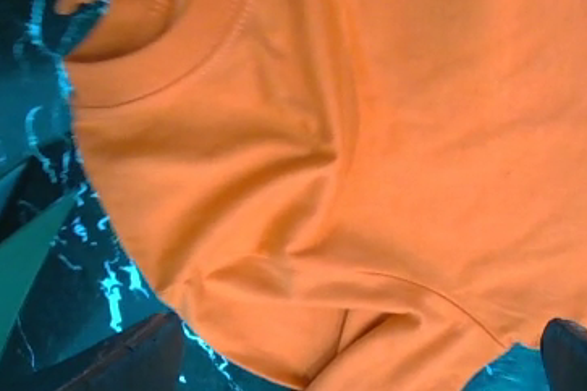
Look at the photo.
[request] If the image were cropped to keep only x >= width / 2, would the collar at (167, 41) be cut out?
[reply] yes
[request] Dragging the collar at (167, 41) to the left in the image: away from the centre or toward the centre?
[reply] away from the centre
